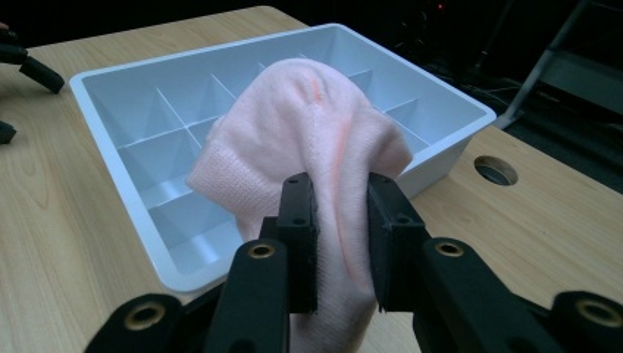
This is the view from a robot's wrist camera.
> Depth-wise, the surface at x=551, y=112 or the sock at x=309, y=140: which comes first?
The sock at x=309, y=140.
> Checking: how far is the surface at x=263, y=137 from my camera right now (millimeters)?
112 mm.
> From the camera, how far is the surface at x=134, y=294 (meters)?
0.231 m.
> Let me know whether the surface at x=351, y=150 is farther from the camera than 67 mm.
Yes.
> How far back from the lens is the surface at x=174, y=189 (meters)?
0.298 m.
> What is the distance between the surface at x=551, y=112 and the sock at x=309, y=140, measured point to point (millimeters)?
2165 mm.
